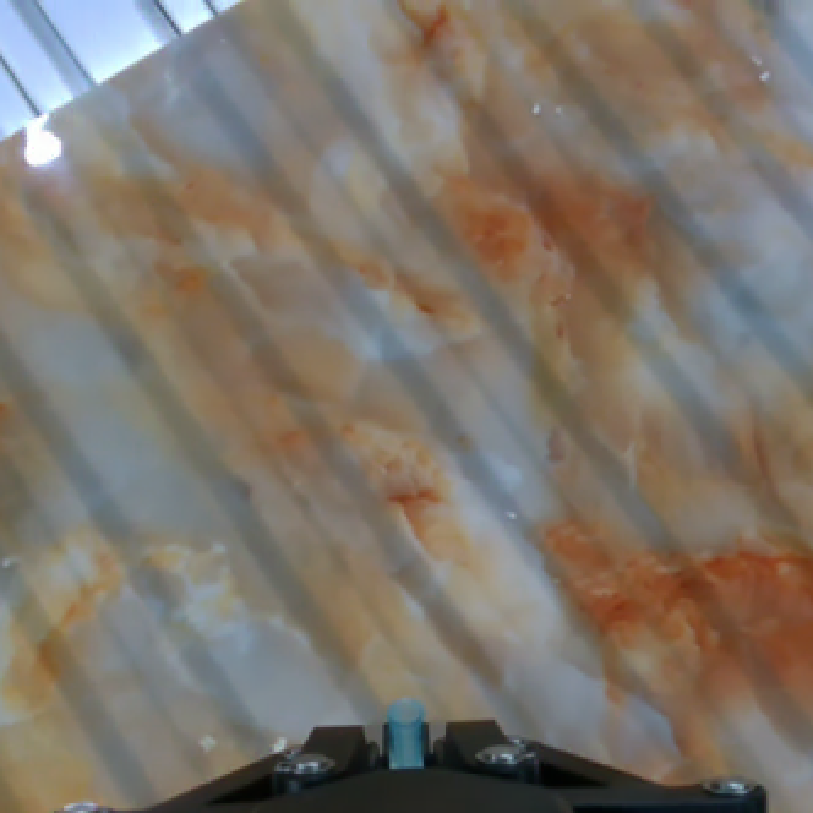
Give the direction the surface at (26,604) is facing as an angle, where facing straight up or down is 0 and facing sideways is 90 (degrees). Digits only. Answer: 0
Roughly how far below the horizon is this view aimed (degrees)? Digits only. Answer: 77
